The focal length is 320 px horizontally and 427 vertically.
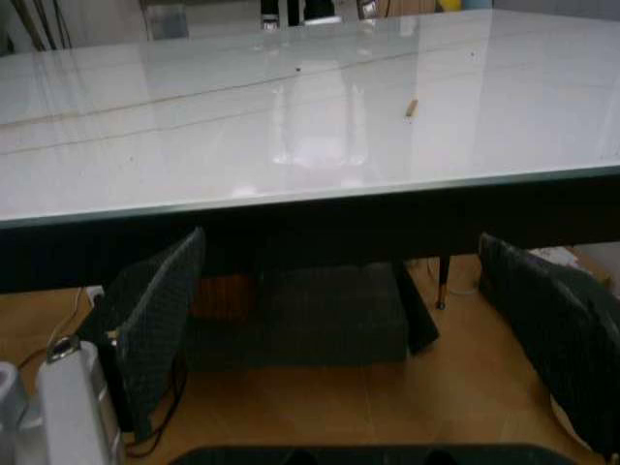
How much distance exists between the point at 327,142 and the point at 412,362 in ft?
3.20

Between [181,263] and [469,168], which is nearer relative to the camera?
[181,263]

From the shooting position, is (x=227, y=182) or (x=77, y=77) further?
(x=77, y=77)

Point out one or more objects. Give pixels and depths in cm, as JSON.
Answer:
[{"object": "tiny yellowish scrap", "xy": [411, 108], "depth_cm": 24.4}]

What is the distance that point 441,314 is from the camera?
1.19 meters

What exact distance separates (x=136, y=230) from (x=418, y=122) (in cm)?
19.1

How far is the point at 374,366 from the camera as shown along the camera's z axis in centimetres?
104.5

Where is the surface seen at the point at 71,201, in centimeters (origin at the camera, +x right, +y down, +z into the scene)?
(-13.1, -1.2, 17.3)

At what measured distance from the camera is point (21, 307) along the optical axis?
4.521 ft

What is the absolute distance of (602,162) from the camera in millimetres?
162

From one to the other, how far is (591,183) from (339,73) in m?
0.26

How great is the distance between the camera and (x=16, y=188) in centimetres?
18.9

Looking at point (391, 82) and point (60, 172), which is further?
point (391, 82)

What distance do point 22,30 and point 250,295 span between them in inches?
98.81

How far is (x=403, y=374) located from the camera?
3.323 ft

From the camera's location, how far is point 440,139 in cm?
19.8

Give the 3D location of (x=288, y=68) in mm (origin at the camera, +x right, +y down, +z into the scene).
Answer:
(-22, -155, 398)

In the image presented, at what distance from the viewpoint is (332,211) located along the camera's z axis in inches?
6.69
